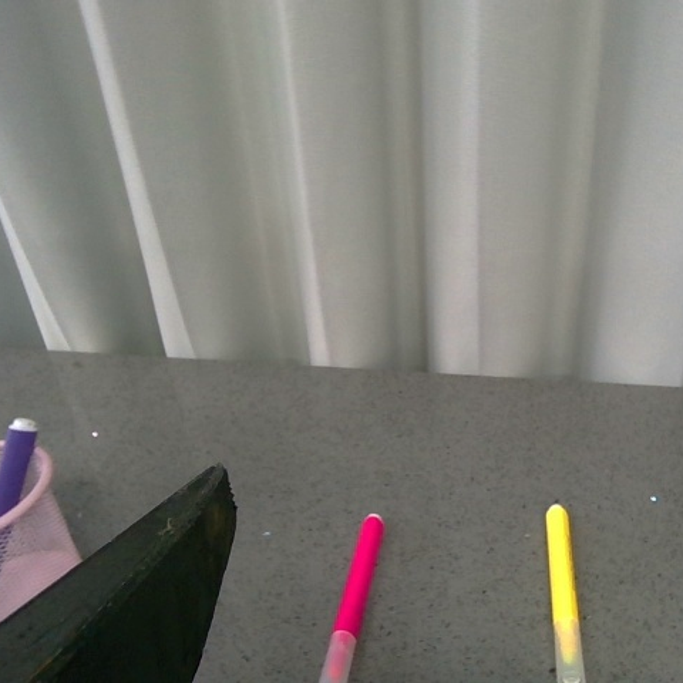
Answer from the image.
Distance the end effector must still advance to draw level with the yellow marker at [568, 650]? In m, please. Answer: 0.175 m
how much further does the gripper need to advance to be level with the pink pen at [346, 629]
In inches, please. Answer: 7.3 in
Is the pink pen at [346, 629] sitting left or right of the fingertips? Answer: left
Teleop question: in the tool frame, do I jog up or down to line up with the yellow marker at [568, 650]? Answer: down
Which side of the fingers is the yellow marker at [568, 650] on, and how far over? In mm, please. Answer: 78 mm to the right
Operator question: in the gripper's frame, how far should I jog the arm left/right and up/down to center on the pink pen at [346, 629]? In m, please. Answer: 0.063 m to the left, 0.284 m down
